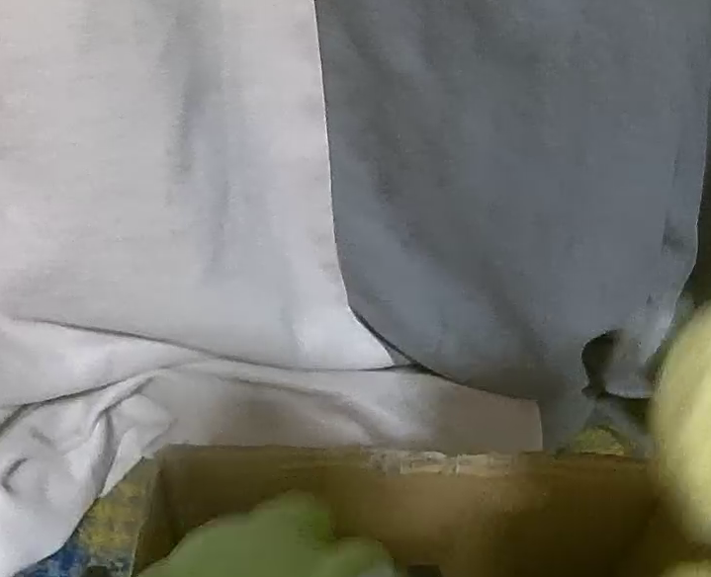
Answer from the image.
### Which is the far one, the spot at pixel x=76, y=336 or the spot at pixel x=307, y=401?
The spot at pixel x=307, y=401 is farther.

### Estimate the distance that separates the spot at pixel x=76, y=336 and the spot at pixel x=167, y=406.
Looks like 8.3cm.

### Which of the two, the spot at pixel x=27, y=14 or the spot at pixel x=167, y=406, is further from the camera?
I think the spot at pixel x=167, y=406.

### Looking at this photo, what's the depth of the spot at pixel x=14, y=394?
Its depth is about 30.5cm.

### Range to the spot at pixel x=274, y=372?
Approximately 39.1cm.

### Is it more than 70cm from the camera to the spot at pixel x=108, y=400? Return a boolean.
False

